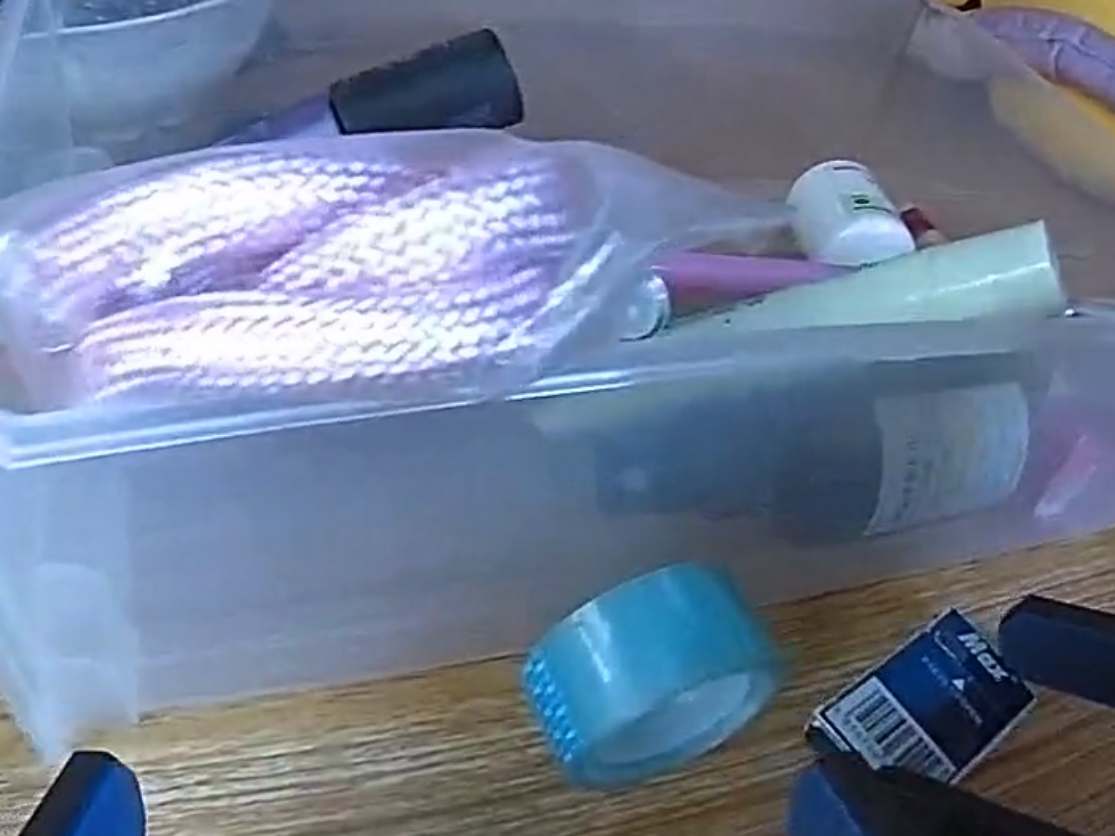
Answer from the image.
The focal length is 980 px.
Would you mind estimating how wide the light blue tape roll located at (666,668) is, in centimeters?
Just about 3.6 cm.

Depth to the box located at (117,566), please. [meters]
Somewhere near 0.119 m.

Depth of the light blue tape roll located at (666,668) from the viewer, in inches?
That's 5.4 in.

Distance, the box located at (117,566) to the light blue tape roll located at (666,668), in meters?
My estimate is 0.077 m.

